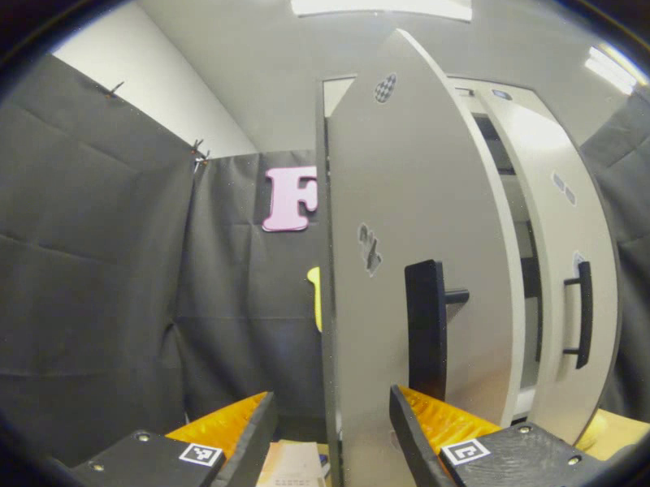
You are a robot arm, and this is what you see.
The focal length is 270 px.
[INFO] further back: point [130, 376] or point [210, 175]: point [210, 175]
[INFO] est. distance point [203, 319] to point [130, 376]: 0.388 meters
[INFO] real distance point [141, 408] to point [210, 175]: 1.171 meters
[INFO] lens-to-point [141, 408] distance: 0.539 meters
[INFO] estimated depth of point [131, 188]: 0.781 meters
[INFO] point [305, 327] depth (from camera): 0.877 meters
